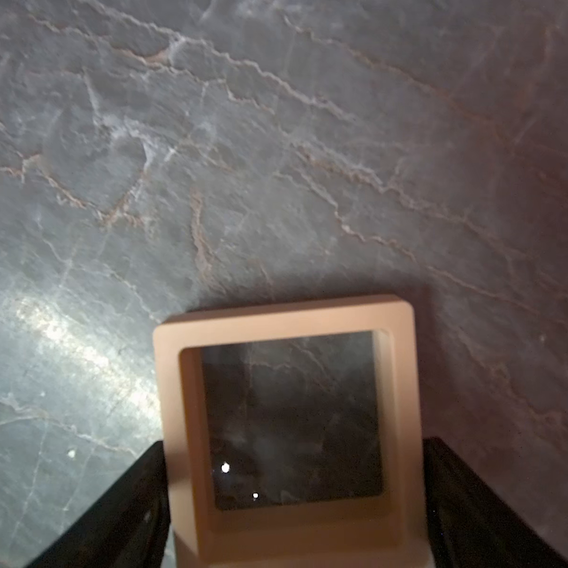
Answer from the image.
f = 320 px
- distance from fingertips to the beige box at <369, 531>? Reply in plain English.
- Distance from the fingertips to the beige box at <369, 531>: 0.029 m.
